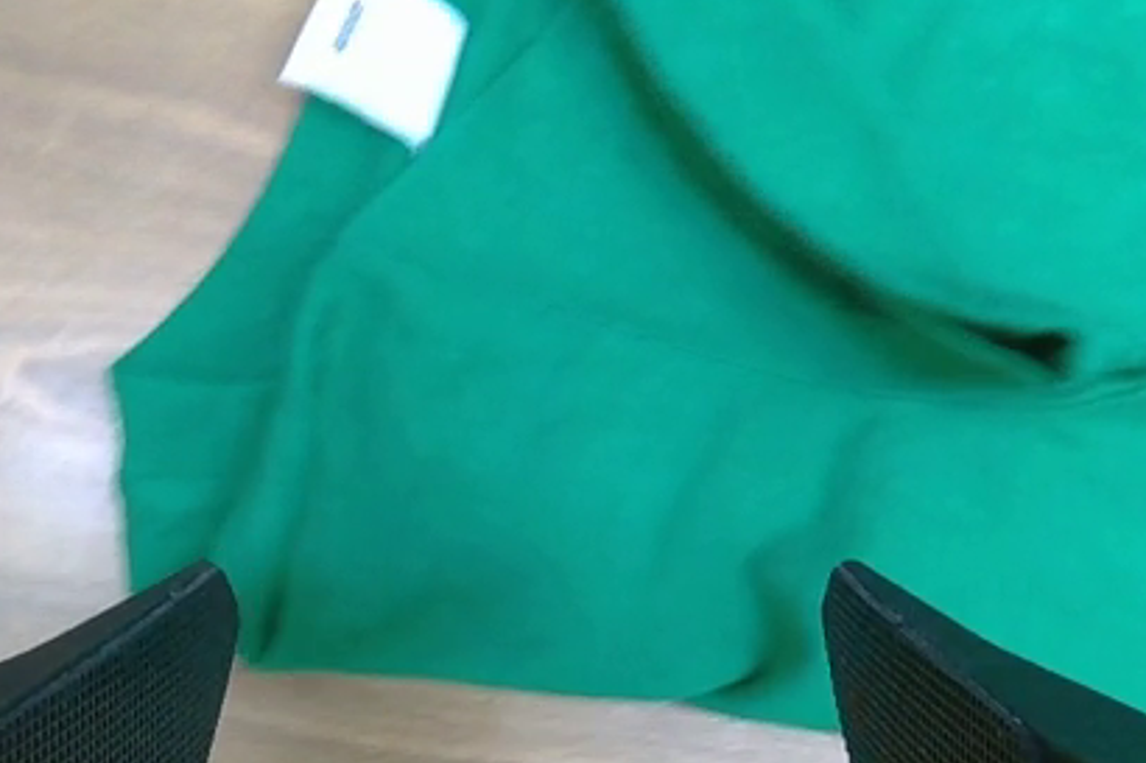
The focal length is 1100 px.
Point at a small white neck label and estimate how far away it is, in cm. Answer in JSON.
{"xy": [378, 46], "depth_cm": 22.5}
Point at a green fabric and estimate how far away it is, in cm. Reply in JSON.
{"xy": [870, 76], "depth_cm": 26.0}
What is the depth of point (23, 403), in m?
0.215
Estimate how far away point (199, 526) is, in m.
0.217
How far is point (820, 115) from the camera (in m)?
0.256
